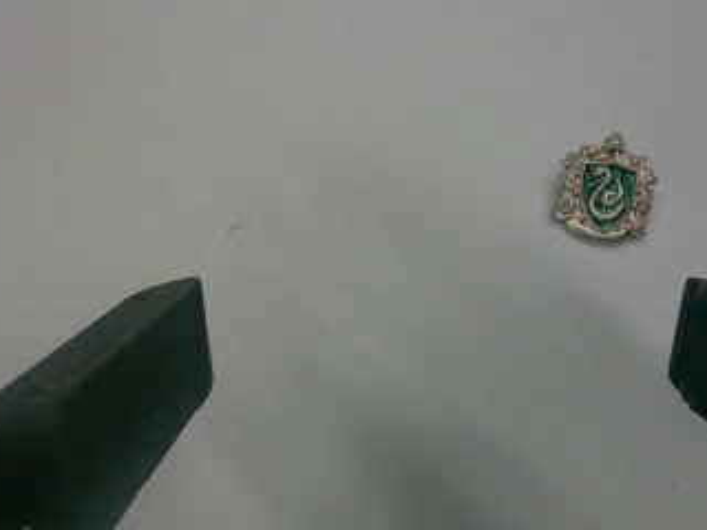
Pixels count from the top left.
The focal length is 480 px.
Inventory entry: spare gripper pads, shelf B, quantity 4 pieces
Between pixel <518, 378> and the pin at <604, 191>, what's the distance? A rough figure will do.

72mm

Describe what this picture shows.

A small silver-coloured crest with a green shield and a snake design lies on a pale, lightly marked surface, with two dark gripper fingers at the left and right edges.

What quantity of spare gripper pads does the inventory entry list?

The entry lists 4 pieces.

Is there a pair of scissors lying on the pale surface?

No, there are no scissors on the surface.

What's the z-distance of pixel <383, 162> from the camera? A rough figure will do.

180mm

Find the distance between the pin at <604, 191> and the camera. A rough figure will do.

158mm

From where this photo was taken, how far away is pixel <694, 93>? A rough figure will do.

189mm

